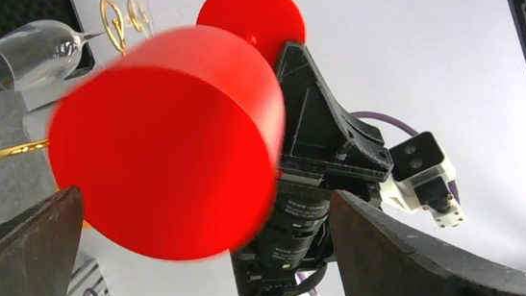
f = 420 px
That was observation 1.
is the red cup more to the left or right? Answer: left
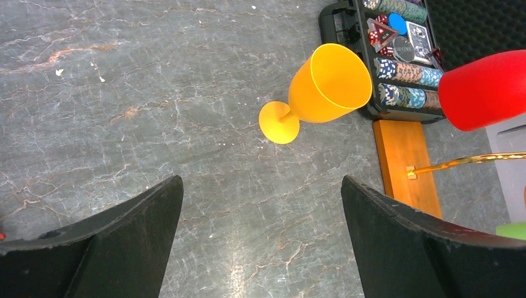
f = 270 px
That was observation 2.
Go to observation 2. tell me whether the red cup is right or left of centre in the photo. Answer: right
